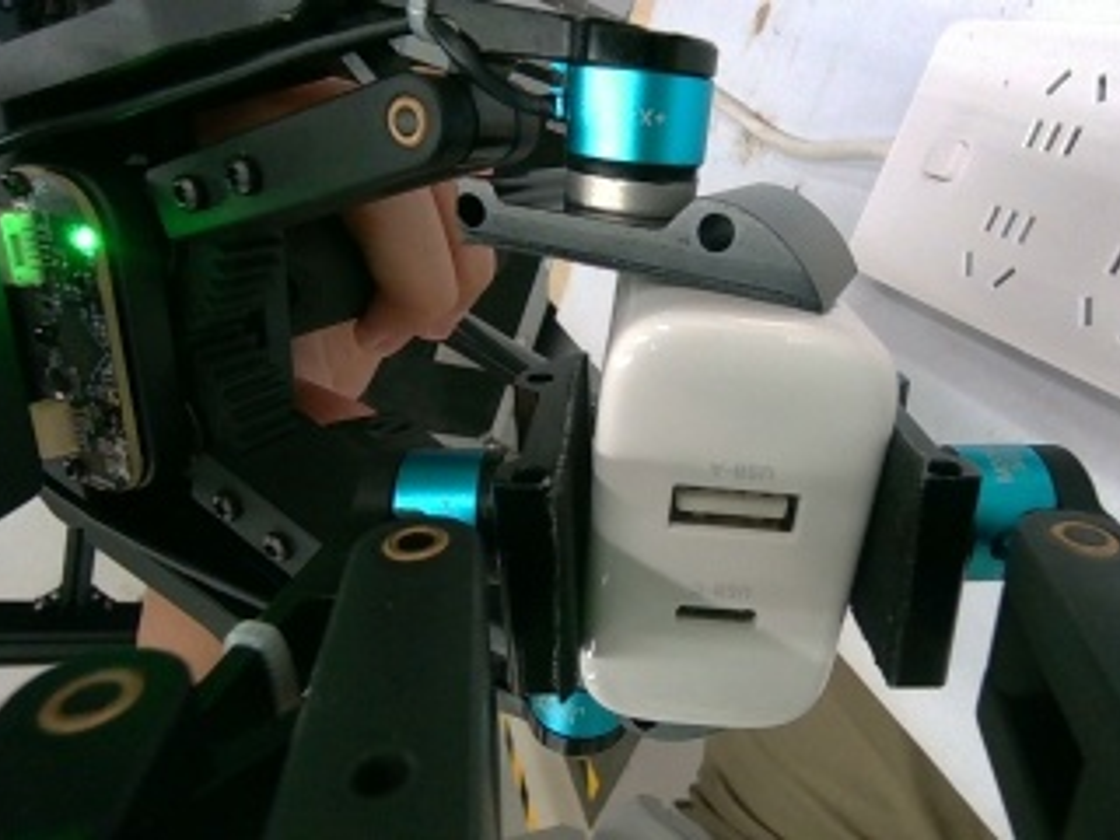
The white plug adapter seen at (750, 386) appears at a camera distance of 8.4cm.
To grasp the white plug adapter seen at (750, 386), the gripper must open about 3.3cm.
